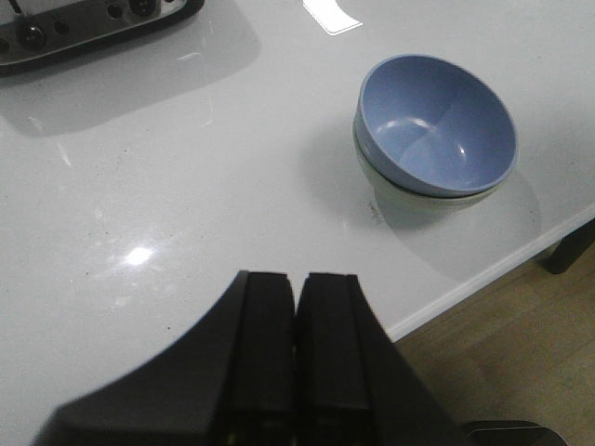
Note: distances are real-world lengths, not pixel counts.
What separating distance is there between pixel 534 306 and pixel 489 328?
0.138 meters

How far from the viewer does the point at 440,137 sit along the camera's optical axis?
422 mm

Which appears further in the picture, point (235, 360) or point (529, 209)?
point (529, 209)

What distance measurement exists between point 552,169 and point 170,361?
435 mm

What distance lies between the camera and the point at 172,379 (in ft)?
0.233

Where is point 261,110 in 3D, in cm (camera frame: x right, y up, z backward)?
(-3.7, 9.4, -46.6)

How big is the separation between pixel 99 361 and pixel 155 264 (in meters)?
0.082

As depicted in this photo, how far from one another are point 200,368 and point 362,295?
1.77 inches

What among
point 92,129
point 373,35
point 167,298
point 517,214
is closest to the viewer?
point 167,298

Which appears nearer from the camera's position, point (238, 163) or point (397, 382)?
point (397, 382)

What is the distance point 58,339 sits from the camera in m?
0.343

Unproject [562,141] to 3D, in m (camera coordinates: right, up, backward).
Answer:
(0.254, 0.058, -0.441)

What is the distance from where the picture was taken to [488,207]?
0.401m

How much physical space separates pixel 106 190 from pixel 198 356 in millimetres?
375

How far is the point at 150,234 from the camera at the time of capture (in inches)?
15.36

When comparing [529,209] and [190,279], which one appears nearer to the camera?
[190,279]

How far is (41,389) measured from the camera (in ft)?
1.064

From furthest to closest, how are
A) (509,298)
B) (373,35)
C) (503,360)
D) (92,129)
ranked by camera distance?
(509,298) > (503,360) > (373,35) > (92,129)

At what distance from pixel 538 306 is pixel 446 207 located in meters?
1.004

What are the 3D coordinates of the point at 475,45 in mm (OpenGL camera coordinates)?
(199, 176, -516)

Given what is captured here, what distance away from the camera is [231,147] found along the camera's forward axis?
1.445ft

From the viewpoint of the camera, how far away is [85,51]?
494 mm

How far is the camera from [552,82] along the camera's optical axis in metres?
0.483
